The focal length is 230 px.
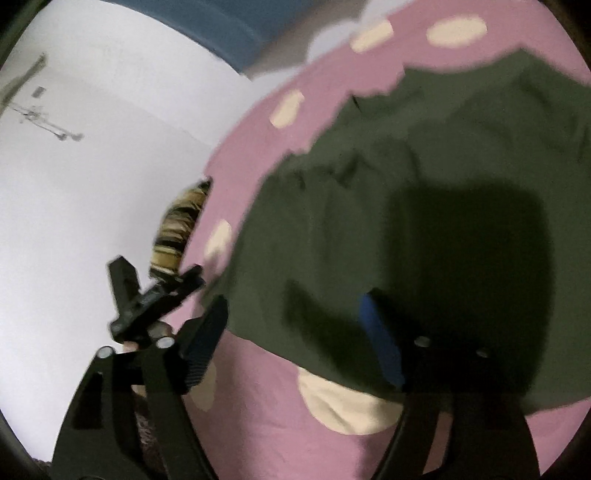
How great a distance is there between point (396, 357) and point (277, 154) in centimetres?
38.7

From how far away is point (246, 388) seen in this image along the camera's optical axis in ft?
0.703

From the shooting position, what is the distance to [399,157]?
0.168 m

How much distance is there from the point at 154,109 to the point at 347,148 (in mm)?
1208

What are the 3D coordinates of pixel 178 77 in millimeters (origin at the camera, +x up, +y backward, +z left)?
(704, -711, 510)

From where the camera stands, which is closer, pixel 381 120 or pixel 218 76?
pixel 381 120

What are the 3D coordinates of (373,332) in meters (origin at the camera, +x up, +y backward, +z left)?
(-0.043, -0.095, -0.036)

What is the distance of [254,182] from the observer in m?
0.425

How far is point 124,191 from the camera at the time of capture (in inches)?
33.40

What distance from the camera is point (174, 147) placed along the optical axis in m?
1.033

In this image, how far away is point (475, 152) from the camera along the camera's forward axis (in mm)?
117

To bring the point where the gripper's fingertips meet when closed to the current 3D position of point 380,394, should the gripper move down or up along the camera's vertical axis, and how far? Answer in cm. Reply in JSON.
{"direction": "down", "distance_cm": 5.9}

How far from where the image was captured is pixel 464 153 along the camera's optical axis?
0.407ft

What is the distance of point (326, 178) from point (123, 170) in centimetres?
110.9

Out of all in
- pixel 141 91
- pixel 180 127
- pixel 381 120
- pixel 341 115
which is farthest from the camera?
pixel 180 127

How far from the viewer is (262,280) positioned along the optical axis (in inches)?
9.29

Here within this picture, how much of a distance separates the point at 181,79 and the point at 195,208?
2.026 ft

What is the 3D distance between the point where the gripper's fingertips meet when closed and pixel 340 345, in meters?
0.049

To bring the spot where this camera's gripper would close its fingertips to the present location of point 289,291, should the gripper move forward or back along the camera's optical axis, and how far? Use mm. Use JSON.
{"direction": "forward", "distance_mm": 71}

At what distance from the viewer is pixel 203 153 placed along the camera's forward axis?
1.149 m

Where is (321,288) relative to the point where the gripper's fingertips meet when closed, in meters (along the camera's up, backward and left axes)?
(-0.003, -0.047, -0.019)

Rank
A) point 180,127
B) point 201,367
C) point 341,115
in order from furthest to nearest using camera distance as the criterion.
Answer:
point 180,127, point 341,115, point 201,367

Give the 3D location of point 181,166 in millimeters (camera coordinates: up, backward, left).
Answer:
(383, -1059, 605)

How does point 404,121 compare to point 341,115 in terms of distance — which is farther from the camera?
point 341,115

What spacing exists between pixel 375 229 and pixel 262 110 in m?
0.584

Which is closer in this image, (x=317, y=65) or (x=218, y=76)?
(x=317, y=65)

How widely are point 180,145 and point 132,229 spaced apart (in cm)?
52.1
